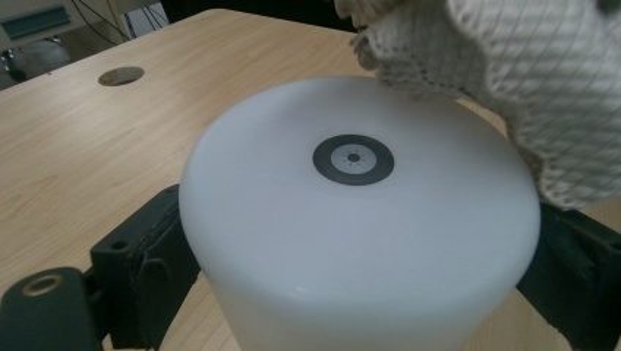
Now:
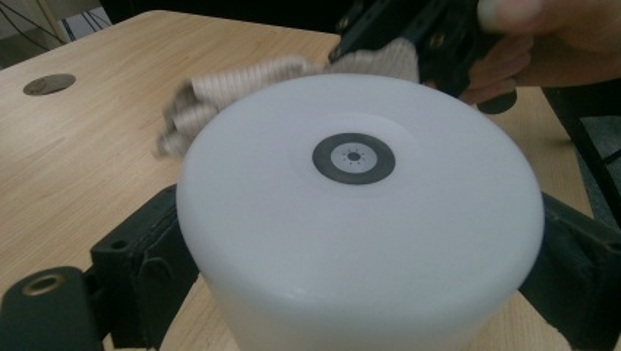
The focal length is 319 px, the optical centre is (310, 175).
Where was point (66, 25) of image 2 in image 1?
[127, 19]
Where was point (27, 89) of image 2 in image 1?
[101, 80]
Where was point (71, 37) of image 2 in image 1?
[130, 31]
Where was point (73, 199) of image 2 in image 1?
[142, 189]
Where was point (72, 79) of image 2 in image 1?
[141, 72]
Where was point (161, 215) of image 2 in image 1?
on the gripper
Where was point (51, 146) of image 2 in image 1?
[122, 136]
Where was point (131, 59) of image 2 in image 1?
[194, 55]
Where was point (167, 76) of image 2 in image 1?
[229, 74]
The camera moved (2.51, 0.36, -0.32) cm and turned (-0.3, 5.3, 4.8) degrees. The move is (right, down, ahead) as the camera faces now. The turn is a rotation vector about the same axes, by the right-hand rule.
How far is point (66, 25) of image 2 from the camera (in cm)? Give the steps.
Match in image 1: (127, 19)
Lens distortion: small
With the camera's turn undone = (127, 19) rotated by (0.3, -5.3, -4.8) degrees = (71, 25)
Parallax in x = 71 - 66 = 5 px, too small to triangulate
Depth: about 131.4 cm
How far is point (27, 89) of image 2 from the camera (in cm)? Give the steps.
Match in image 1: (101, 80)
Lens distortion: small
With the camera's turn undone = (101, 80) rotated by (0.3, -5.3, -4.8) degrees = (48, 92)
Parallax in x = 48 - 27 = 21 px
Pixels from centre = 48 - 310 = -262 px
Depth = (focal length * move right - pixels from centre * move ahead) / parallax = (319 * 2.51 - (-262) * (-0.32)) / 21 = (800.69 - 83.84) / 21 = 716.85 / 21 = 34.1 cm
